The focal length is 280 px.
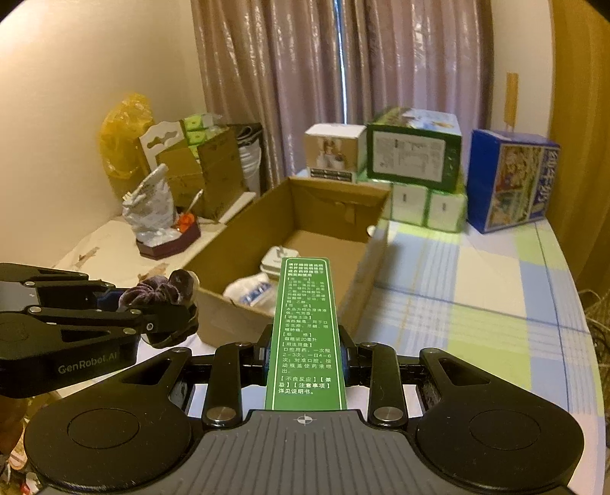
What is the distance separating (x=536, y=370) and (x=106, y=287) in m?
0.530

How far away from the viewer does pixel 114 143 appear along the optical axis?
3.958 ft

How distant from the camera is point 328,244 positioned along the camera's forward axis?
0.589 meters

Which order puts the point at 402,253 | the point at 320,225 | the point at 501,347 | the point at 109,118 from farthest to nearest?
the point at 109,118, the point at 320,225, the point at 402,253, the point at 501,347

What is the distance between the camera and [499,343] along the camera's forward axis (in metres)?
0.358

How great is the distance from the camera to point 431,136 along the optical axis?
49.0cm

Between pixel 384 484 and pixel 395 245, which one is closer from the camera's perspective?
pixel 384 484

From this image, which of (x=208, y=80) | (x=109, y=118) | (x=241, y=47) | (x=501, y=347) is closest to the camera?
(x=501, y=347)

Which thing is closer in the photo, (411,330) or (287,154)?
(411,330)

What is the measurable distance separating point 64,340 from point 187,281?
0.106 m

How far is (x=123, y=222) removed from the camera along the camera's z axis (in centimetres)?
141.4

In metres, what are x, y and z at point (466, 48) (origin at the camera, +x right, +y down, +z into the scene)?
(0.835, -1.106, 0.973)

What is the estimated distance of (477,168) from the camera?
52.9 centimetres

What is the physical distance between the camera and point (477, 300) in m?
0.432

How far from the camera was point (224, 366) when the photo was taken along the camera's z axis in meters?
0.080

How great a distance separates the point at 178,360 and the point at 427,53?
162.8cm

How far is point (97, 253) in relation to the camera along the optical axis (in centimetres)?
119.5

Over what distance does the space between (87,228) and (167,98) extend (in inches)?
40.09

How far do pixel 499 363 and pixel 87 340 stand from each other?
18.28 inches

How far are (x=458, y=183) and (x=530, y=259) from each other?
24.6cm

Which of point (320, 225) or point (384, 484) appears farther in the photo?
point (320, 225)

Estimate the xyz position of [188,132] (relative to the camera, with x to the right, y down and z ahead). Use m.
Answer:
(-0.664, -0.748, 1.415)

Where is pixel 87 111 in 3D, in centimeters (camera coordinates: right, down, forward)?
(-121.0, -84.8, 107.0)
